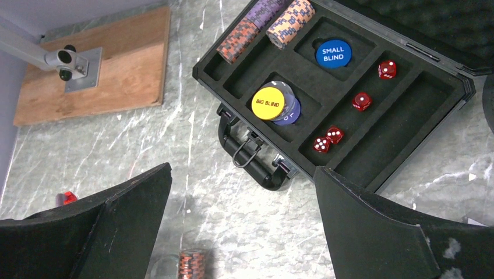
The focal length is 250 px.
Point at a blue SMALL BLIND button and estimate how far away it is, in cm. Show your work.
Pixel: (334, 53)
Edges: (316, 57), (351, 50)
Size in pixels = sqrt((351 - 316)^2 + (57 - 50)^2) = 36 px
Actual size: about 4.9 cm
Distance from the camera = focal length * actual size / size in pixels = 250 * 4.9 / 36 = 34.0 cm
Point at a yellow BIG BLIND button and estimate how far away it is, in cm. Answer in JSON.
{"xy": [266, 102], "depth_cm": 35.9}
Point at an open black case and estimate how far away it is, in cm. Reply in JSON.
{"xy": [428, 96], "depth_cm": 31.5}
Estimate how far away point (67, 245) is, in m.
0.066
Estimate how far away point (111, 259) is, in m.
0.087
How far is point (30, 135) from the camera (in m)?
0.611
